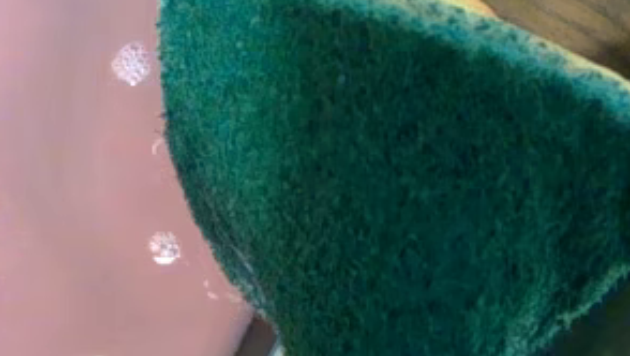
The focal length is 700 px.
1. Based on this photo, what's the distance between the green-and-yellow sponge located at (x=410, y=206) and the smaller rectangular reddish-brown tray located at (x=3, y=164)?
About 204 mm
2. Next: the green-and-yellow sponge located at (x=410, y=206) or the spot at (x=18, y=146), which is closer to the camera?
The green-and-yellow sponge located at (x=410, y=206)
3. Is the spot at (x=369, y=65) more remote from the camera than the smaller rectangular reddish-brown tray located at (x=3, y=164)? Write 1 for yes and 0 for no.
0
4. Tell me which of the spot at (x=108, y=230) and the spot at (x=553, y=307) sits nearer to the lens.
The spot at (x=553, y=307)
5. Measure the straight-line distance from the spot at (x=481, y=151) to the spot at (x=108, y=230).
About 196 mm
